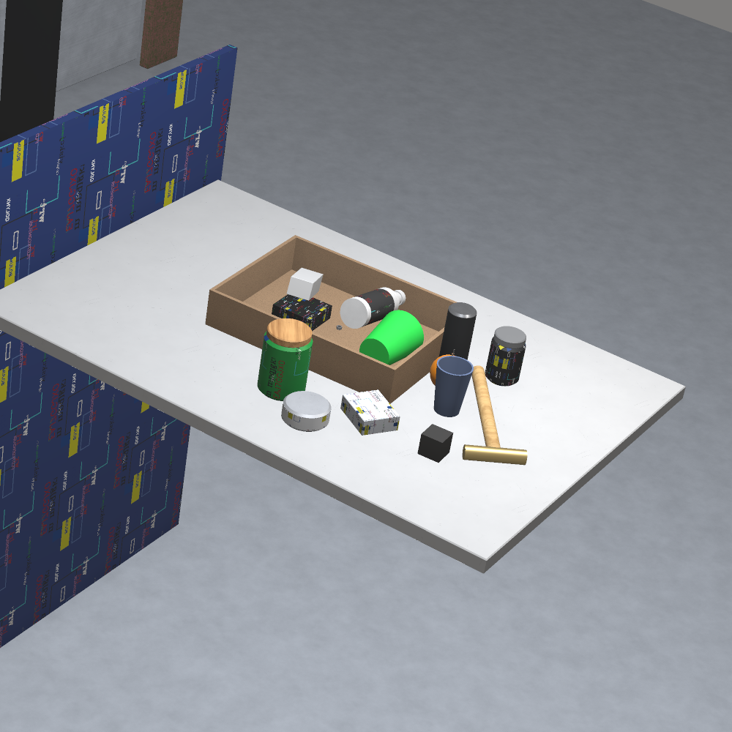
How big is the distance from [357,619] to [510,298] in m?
1.633

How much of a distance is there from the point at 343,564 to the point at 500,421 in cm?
118.3

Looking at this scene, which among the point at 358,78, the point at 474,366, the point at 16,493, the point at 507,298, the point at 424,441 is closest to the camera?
the point at 424,441

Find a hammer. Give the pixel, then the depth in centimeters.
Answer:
[490,430], 374.2 centimeters

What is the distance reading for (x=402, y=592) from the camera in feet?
15.913

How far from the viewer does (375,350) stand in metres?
3.856

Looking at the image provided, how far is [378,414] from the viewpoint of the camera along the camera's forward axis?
3.720 m

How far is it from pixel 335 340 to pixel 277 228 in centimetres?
43.8

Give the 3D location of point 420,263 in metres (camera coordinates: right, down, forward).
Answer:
(0.160, -0.299, 6.215)

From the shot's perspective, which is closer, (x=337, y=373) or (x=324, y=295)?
(x=337, y=373)

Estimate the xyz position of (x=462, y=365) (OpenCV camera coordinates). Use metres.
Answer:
(0.174, -0.001, 3.803)

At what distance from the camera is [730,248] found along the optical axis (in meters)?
6.600

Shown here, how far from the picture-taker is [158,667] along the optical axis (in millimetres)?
4502

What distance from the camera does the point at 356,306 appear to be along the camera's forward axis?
3.877 meters

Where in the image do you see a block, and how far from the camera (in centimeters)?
[304, 284], 399.3 centimeters

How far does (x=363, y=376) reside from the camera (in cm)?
381.3

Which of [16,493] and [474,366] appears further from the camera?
[16,493]

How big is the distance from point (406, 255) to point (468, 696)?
6.472ft

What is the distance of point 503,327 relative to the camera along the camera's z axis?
154.04 inches
